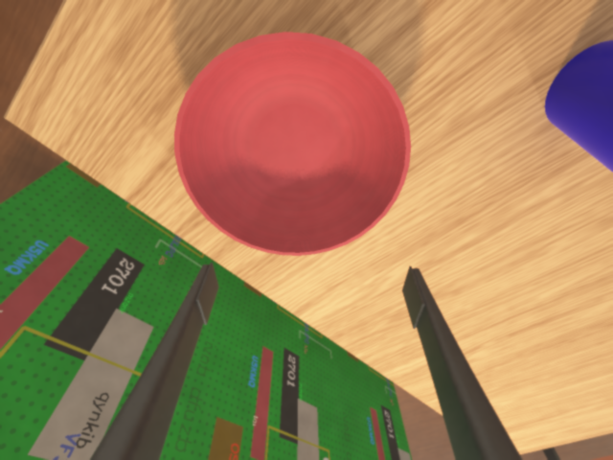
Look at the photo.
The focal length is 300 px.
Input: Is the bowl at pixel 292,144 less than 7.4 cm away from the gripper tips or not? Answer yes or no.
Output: no
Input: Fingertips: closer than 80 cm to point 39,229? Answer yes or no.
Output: yes
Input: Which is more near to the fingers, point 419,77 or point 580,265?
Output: point 419,77
